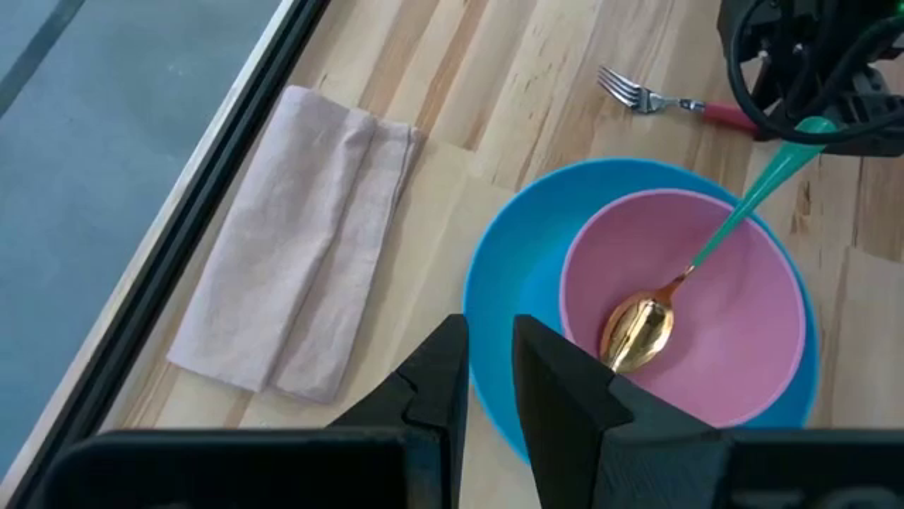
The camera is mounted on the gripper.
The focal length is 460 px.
Please estimate the real-world length of the cloth at (271, 320), taking its longest visible dimension. Give it in mm. Return JSON.
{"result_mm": 232}
The cloth at (271, 320) less wide than 95 mm? Return JSON.
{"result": false}
which of the pink handle at (721, 113) and the cloth at (271, 320) does the camera see from farther away
Return JSON.
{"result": "pink handle"}
In this image, which is closer: the gold spoon at (641, 318) or the fork at (636, 96)? Return JSON.
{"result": "gold spoon"}
